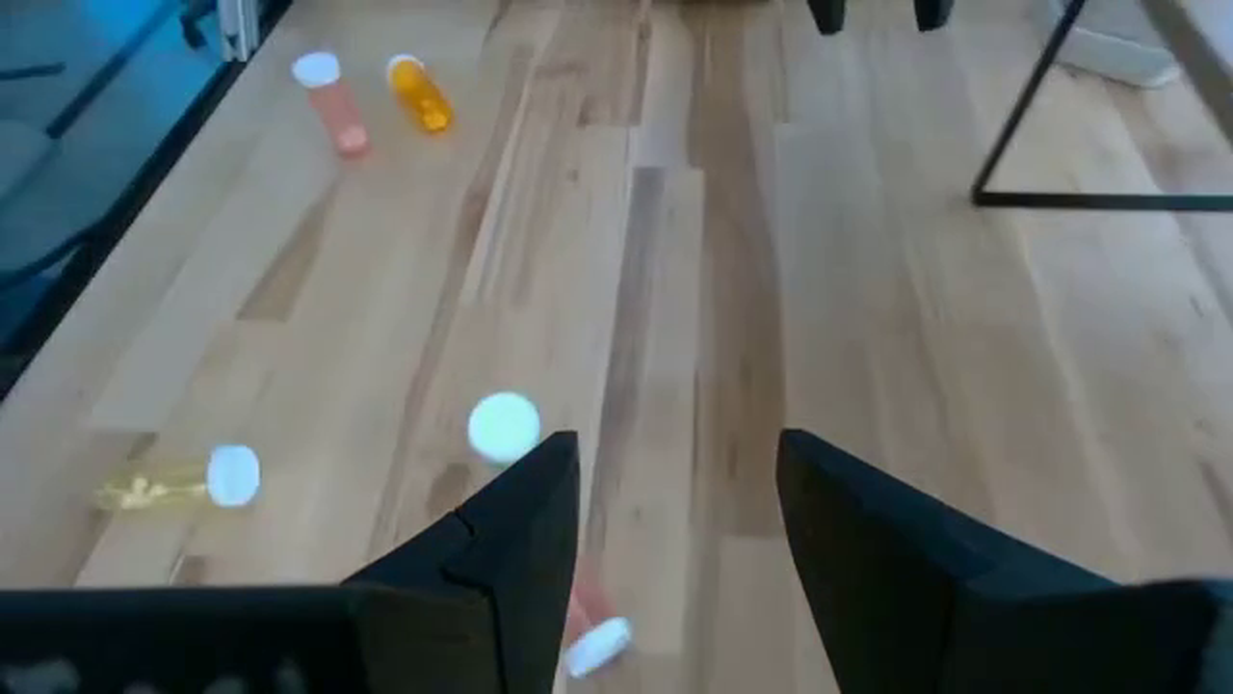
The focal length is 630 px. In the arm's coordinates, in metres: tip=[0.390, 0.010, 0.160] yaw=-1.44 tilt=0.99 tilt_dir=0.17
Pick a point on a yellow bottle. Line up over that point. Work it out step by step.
Yellow bottle: at (417, 93)
Where the gripper would land: (677, 646)
Offset right in the picture ~ -0.165 m
Offset up in the picture ~ 0.345 m
Picture right, in the arm's axes = (cos(yaw), sin(yaw)) = (cos(-1.44), sin(-1.44)) = (0.130, -0.991)
Picture up, in the arm's axes = (-sin(yaw), cos(yaw)) = (0.991, 0.130)
Move = offset right * picture right + offset up * picture up = -0.165 * (0.130, -0.991) + 0.345 * (0.991, 0.130) = (0.320, 0.208) m
Target = tip + move = (0.390, 0.010) + (0.320, 0.208) = (0.710, 0.218) m
Length of the move = sqrt(0.320**2 + 0.208**2) = 0.382 m
Lined up before moving (within 0.02 m)? 0.382 >= 0.02, so no
